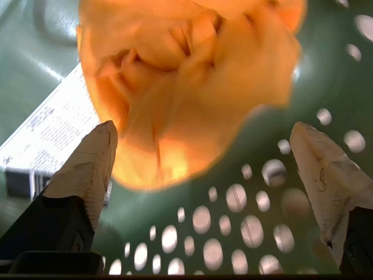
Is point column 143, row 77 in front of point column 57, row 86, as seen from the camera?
Yes.
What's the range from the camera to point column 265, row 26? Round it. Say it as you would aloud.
Fourteen centimetres.
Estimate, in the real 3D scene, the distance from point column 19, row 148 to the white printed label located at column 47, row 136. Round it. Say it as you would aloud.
Three centimetres.
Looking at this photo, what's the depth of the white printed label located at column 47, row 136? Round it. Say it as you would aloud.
Twenty-three centimetres.
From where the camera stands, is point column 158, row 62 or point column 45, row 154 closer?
Point column 158, row 62.
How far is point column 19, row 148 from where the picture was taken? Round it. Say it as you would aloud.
Twenty-four centimetres.
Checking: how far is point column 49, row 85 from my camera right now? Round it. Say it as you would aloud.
Twenty centimetres.
